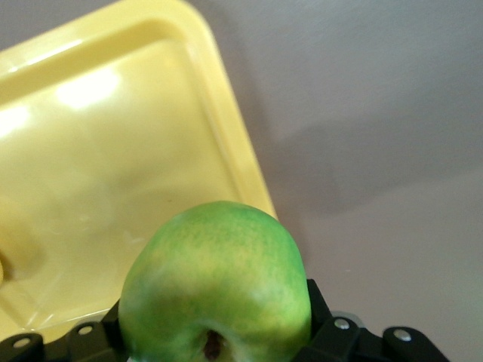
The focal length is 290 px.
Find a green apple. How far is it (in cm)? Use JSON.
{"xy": [216, 291], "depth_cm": 10.5}
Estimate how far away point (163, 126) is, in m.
0.23
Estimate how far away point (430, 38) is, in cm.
20.7
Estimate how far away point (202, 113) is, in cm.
22.1
